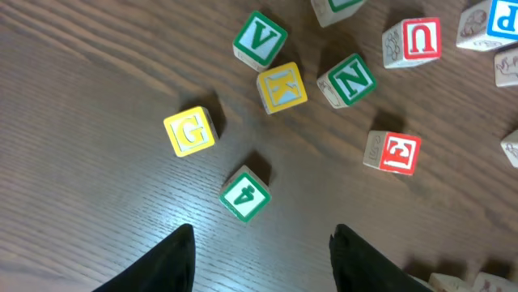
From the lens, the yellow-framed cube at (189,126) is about 19.2 centimetres away.
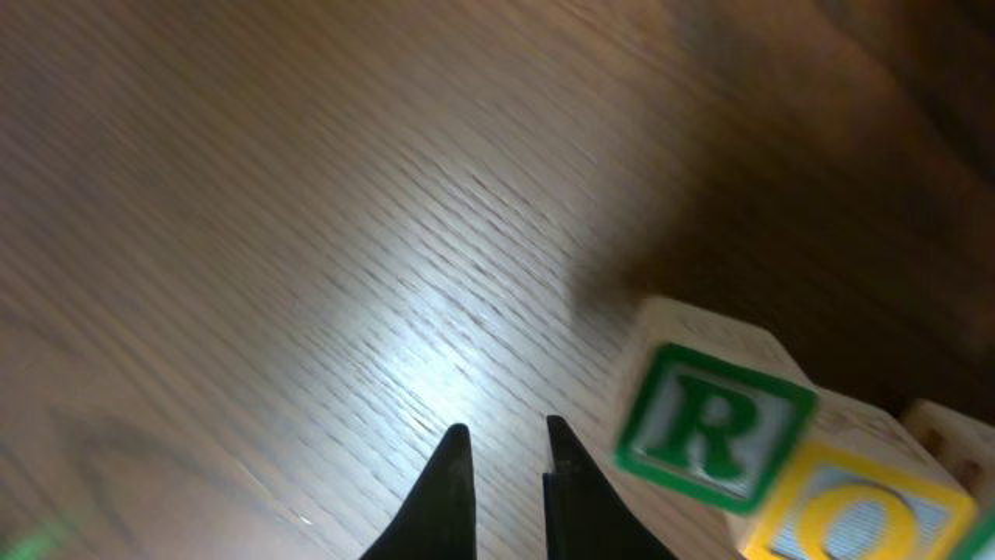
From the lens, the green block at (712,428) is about 8.7 centimetres away.
